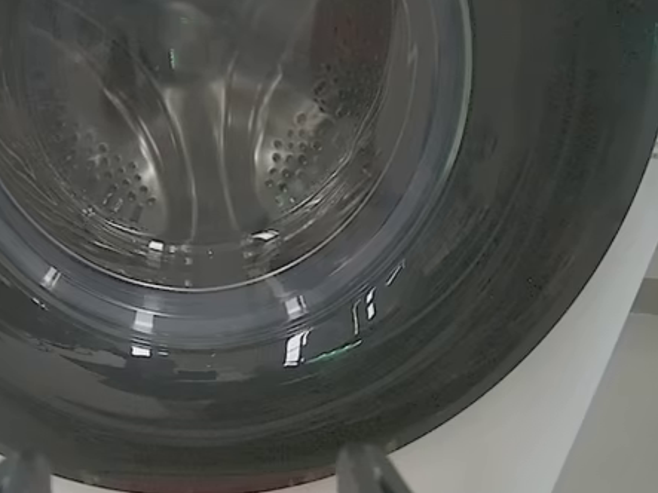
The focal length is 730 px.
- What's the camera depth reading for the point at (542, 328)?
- Maybe 469 mm.
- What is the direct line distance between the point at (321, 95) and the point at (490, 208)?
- Approximately 121 mm.
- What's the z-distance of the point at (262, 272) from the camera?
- About 483 mm from the camera.
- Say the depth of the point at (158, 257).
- I'd estimate 467 mm.
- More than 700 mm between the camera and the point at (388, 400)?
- nope
